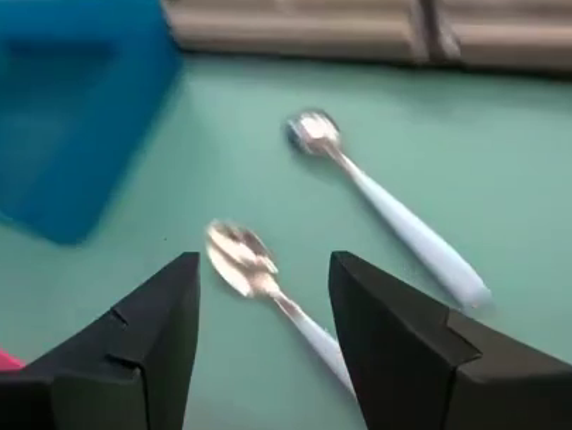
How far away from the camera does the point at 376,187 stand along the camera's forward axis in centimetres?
23.2

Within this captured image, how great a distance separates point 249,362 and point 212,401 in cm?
2.3

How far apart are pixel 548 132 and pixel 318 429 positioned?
0.18 m

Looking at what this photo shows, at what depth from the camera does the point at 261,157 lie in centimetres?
25.2

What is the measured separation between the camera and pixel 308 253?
0.23 meters

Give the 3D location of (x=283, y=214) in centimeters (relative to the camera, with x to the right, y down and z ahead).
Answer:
(-0.2, 0.0, 23.6)

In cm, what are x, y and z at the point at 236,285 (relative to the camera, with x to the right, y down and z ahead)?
(-2.4, 3.4, 22.4)

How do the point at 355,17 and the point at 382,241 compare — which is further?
the point at 355,17

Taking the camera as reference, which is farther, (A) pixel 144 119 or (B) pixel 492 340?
(A) pixel 144 119

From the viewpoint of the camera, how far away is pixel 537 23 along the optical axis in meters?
0.25

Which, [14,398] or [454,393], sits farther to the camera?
[454,393]

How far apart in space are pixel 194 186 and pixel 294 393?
0.387ft

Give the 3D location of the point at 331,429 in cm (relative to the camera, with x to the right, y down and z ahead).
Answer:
(1.8, 8.7, 19.3)

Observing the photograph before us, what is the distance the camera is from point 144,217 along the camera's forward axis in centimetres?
24.6

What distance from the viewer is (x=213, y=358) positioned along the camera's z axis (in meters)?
0.21

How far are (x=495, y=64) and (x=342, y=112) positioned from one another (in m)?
0.08

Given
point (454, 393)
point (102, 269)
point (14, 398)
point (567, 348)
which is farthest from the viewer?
point (102, 269)

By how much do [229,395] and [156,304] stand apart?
0.468 feet

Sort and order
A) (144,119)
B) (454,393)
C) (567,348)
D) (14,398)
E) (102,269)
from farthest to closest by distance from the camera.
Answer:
(144,119), (102,269), (567,348), (454,393), (14,398)

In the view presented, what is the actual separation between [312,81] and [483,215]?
117 mm

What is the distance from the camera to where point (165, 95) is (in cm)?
28.2

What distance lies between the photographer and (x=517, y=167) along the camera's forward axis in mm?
232

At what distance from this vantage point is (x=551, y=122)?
0.784 feet
